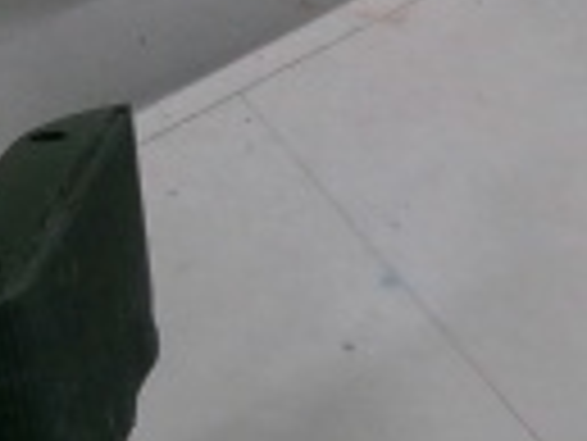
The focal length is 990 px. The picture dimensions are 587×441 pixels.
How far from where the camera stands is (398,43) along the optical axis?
0.173 meters

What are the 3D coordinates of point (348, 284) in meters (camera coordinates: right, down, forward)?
(0.009, 0.010, 0.147)

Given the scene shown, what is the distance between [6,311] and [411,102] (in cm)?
10.3

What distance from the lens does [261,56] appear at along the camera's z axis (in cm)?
17.0

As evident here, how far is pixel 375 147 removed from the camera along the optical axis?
0.528 feet

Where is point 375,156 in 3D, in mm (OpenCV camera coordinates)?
(14, -10, 160)

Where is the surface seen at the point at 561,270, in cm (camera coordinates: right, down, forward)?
(4.2, 0.8, 14.9)

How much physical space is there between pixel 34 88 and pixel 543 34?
0.289 ft

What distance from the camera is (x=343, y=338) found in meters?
0.142

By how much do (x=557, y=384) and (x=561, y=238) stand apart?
0.99 inches

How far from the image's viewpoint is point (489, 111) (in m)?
0.165

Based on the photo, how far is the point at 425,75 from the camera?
0.170m

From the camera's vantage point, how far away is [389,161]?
16.0 cm

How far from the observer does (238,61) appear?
170 millimetres

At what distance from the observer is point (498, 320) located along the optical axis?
0.474 feet
